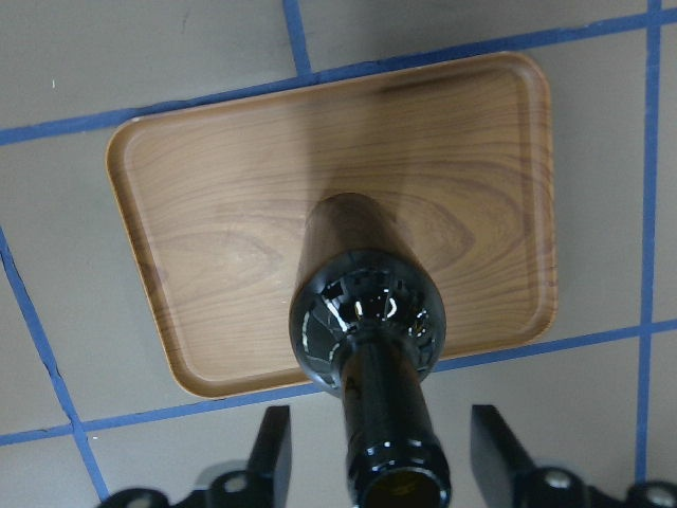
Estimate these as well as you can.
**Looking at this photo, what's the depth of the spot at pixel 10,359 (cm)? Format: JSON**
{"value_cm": 38.9}

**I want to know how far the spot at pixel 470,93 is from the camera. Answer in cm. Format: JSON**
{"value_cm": 34.2}

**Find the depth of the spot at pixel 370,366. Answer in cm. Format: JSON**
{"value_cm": 17.3}

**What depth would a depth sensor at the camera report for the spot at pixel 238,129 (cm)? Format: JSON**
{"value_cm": 34.2}

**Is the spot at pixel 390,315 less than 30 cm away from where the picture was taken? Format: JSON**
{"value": true}

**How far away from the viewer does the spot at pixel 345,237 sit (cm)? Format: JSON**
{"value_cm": 23.6}

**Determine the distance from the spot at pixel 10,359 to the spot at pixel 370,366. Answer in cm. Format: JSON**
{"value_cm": 35.3}

